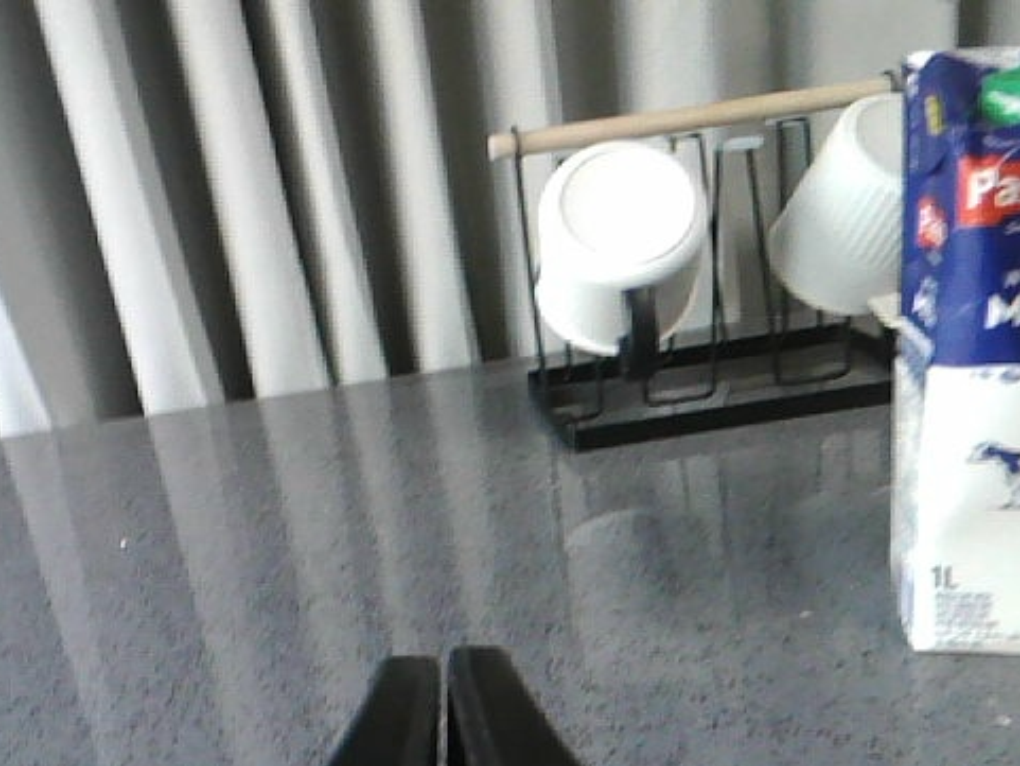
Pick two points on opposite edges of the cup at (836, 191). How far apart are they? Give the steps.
Physical size ~ 10.9 cm
Opposite edges: (829, 310), (842, 113)
Size in pixels = sqrt((842 - 829)**2 + (310 - 113)**2) = 197 px
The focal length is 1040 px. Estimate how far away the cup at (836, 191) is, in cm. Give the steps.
Distance from the camera = focal length * physical size / size in pixels = 1040 * 10.9 / 197 = 57.5 cm
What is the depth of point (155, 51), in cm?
73.2
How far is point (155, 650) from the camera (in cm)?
44.9
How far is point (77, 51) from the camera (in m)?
0.693
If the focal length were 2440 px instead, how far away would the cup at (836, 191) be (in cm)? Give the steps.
Distance from the camera = focal length * physical size / size in pixels = 2440 * 10.9 / 197 = 135.0 cm
